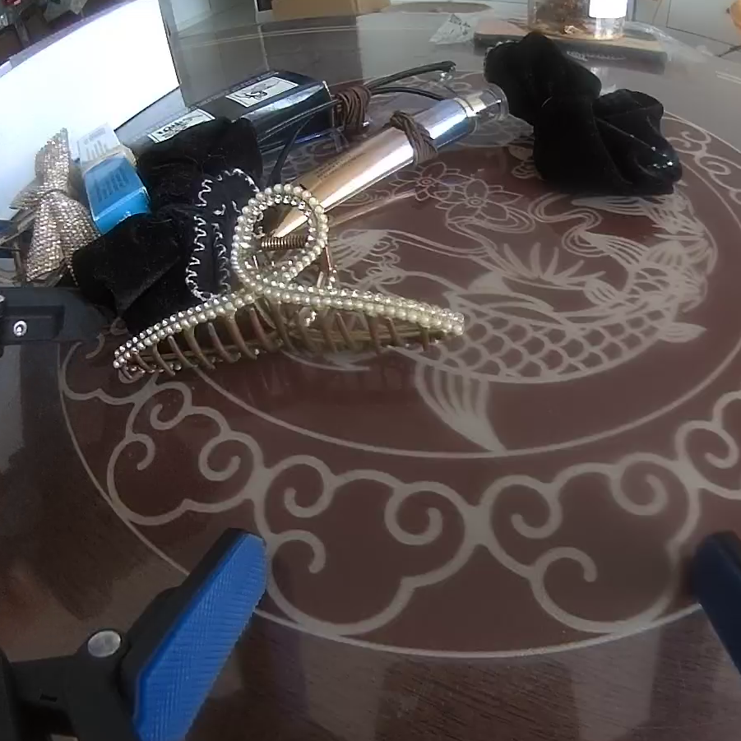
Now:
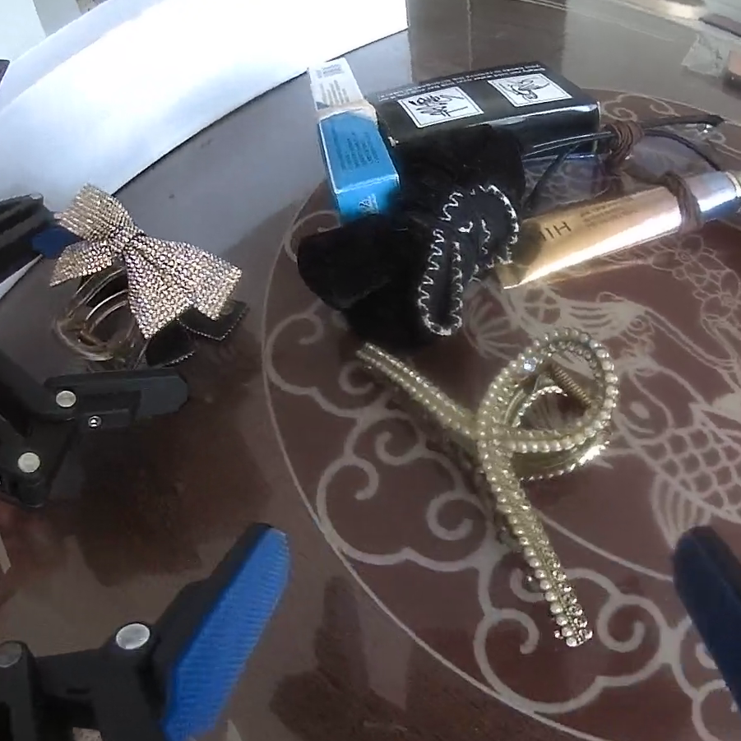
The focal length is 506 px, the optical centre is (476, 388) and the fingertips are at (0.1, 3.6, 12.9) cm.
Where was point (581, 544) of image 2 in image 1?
[350, 447]
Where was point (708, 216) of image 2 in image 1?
[443, 141]
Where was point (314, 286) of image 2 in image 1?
[97, 300]
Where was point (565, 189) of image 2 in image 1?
[309, 165]
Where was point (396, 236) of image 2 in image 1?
[162, 228]
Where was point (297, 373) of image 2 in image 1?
[84, 383]
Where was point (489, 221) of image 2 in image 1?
[239, 201]
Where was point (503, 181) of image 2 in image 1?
[245, 163]
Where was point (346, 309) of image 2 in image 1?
[126, 311]
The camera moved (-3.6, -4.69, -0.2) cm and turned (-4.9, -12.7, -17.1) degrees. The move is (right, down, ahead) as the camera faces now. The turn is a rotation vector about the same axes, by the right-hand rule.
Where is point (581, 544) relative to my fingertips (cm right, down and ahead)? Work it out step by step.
Match in image 1: (350, 447)
Lens distortion: small
With the camera's turn undone = (350, 447) rotated by (4.9, 12.7, 17.1) degrees = (458, 381)
Disparity in y = 381 − 544 = -163 px
Pixels from centre = 381 − 388 = -7 px
Depth = (focal length × move down − pixels from centre × move ahead) ÷ disparity = (506 × (-4.69) − (-7) × (-0.2)) ÷ (-163) = (-2373.14 − 1.4) ÷ (-163) = -2374.54 ÷ (-163) = 14.6 cm
Right of the camera ≈ 3.2 cm
Down from the camera ≈ 4.7 cm
From the fingertips = (right, down, depth) − fingertips = (3.2, 4.7, 14.6) − (0.1, 3.6, 12.9) = (3.1, 1.1, 1.7) cm
Between the fingers? maybe
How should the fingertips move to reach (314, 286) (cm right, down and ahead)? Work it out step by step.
Match in image 1: (97, 300)
Lens distortion: too large to triangulate
Estimated depth ≈ 15.3 cm
Right of the camera ≈ -5.2 cm
Down from the camera ≈ -3.2 cm
From the fingertips = (right, down, depth) − fingertips = (-5.2, -3.2, 15.3) − (0.1, 3.6, 12.9) = (-5.3, -6.8, 2.4) cm
Between the fingers? no
